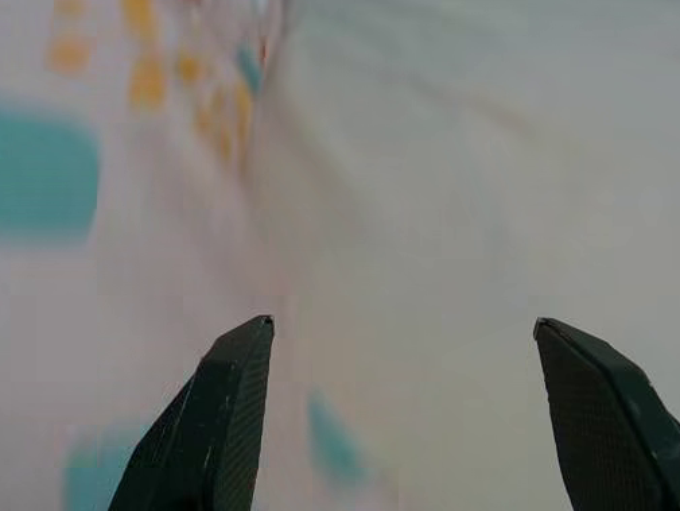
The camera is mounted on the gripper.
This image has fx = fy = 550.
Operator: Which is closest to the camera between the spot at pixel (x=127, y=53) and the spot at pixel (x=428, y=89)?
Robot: The spot at pixel (x=127, y=53)
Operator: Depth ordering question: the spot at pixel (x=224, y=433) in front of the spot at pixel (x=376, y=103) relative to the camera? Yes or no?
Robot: Yes
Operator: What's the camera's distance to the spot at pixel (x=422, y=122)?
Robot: 0.430 meters
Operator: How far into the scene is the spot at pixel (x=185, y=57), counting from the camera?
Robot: 0.261 meters
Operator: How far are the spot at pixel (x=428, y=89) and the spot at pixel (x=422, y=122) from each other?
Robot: 0.060 meters
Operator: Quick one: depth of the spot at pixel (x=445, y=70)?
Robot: 0.504 meters
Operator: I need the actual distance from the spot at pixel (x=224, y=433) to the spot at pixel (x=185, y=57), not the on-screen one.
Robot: 0.226 meters
